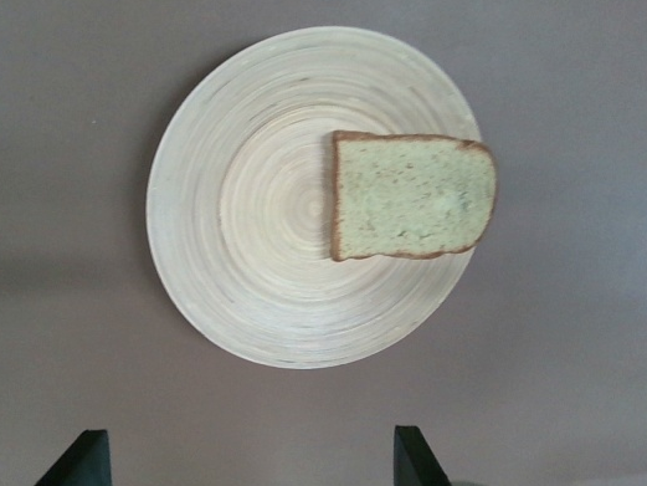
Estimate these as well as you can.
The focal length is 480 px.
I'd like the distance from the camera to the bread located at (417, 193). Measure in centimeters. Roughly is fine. 42 cm or so.
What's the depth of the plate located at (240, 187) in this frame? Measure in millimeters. Close to 418 mm.
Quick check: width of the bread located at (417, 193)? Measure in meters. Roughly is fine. 0.14 m, roughly.
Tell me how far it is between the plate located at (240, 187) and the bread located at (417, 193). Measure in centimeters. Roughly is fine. It's about 16 cm.
